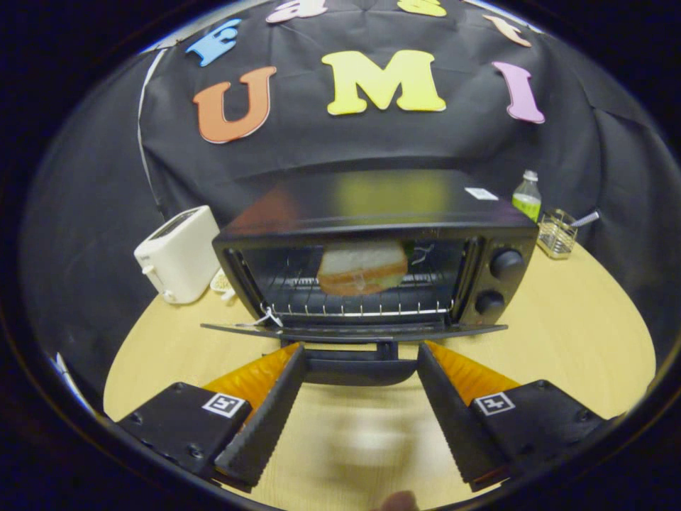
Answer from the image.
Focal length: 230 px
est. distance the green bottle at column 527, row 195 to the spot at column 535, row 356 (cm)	34.5
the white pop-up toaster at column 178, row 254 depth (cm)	38.2
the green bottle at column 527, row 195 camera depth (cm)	32.3
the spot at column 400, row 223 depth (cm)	18.3
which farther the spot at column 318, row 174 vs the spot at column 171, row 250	spot at column 318, row 174
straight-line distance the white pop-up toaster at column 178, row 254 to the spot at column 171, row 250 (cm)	2.1
